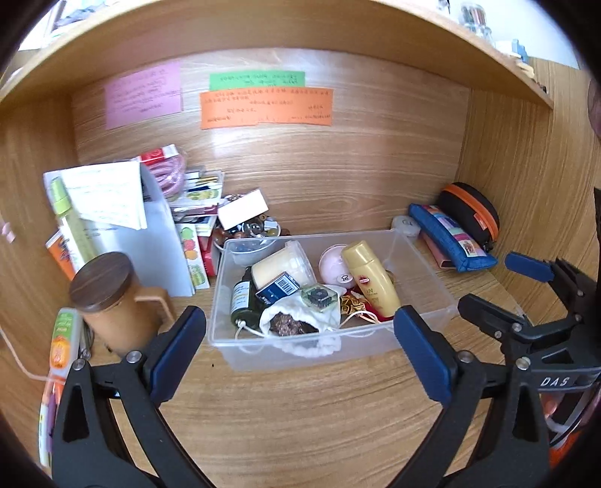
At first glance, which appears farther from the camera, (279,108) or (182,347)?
(279,108)

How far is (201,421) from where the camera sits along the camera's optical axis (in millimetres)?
166

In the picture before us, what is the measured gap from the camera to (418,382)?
20.5 centimetres

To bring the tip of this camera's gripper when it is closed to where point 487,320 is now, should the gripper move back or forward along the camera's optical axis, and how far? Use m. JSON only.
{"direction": "back", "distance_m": 0.031}

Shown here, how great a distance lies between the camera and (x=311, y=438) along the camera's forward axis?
16.2cm

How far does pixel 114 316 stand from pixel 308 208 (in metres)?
0.352

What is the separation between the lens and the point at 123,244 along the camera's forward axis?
0.824 ft

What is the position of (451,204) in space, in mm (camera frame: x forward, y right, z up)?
(385, 302, 76)

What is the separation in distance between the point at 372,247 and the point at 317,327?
0.176 m

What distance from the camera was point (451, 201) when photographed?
1.264ft

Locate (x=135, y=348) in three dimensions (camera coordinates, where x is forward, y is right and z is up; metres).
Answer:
(0.192, -0.187, -0.120)

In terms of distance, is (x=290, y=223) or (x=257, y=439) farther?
(x=290, y=223)

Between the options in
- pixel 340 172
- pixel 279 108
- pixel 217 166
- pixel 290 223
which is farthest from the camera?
pixel 290 223

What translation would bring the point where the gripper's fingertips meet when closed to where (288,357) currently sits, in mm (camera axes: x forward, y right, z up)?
(81, -12, -81)

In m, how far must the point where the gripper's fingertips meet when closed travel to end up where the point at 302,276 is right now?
0.131

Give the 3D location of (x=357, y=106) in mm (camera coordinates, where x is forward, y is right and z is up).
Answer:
(329, 95, 229)

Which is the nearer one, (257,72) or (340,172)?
(257,72)

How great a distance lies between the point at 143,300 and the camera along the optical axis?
0.191m

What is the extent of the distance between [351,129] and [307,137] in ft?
0.256

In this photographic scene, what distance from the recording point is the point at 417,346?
8.0 cm

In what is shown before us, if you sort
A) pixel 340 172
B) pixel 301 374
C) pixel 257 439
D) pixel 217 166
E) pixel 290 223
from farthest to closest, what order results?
pixel 290 223 > pixel 340 172 > pixel 217 166 > pixel 301 374 > pixel 257 439

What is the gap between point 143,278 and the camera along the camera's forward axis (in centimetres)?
28.5

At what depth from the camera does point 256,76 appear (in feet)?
0.898

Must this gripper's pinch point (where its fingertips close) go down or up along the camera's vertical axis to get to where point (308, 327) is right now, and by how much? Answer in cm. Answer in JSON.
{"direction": "down", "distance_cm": 5.3}

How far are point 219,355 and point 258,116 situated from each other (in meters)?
0.338

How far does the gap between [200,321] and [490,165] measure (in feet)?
1.709
